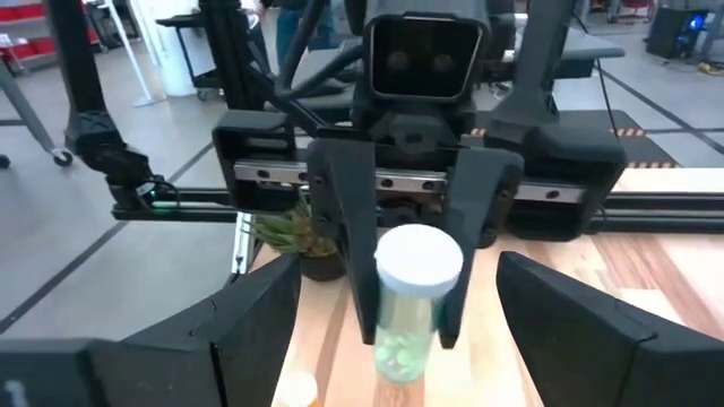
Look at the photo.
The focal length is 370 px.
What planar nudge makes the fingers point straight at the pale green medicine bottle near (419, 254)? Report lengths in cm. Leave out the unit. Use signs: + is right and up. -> [0.5, 0.2]
